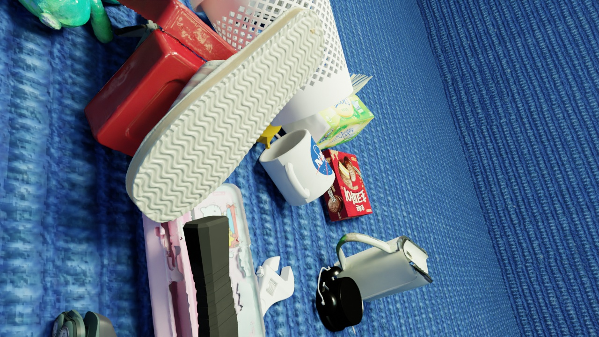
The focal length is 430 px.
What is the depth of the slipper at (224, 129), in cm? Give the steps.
Edge pixels: (319, 20), (136, 205)
Actual span parallel to the image plane ≈ 26.2 cm
Span in the image = sqrt((319 - 136)^2 + (205 - 20)^2) = 260 px
Distance = focal length * actual span / span in the image = 430 * 26.2 / 260 = 43.3 cm
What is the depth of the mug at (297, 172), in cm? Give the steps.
Edge pixels: (277, 139), (317, 198)
Actual span parallel to the image plane ≈ 11.3 cm
Span in the image = sqrt((317 - 277)^2 + (198 - 139)^2) = 71 px
Distance = focal length * actual span / span in the image = 430 * 11.3 / 71 = 68.4 cm
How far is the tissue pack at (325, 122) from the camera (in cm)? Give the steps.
Edge pixels: (286, 133), (365, 74)
Actual span parallel to the image plane ≈ 18.1 cm
Span in the image = sqrt((365 - 286)^2 + (133 - 74)^2) = 99 px
Distance = focal length * actual span / span in the image = 430 * 18.1 / 99 = 78.6 cm
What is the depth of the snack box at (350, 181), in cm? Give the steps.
Edge pixels: (330, 149), (347, 219)
Actual span parallel to the image plane ≈ 14.7 cm
Span in the image = sqrt((347 - 330)^2 + (219 - 149)^2) = 72 px
Distance = focal length * actual span / span in the image = 430 * 14.7 / 72 = 87.8 cm
